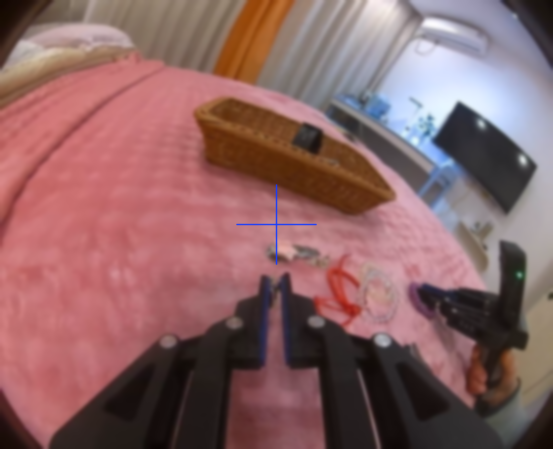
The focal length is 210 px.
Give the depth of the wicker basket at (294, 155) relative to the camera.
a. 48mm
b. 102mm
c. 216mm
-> c. 216mm
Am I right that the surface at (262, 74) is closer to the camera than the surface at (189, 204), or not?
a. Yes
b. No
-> b. No
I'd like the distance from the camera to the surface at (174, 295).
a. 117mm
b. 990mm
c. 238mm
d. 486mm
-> a. 117mm
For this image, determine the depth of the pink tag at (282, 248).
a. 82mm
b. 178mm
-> b. 178mm
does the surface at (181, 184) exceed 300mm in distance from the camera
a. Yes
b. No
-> b. No
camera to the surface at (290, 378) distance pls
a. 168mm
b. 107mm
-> b. 107mm
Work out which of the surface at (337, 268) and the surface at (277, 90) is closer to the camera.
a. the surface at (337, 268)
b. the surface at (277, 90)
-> a. the surface at (337, 268)
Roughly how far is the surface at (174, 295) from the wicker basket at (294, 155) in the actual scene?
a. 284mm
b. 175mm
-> b. 175mm
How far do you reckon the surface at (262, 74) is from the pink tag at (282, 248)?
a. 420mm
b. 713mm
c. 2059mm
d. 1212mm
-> c. 2059mm
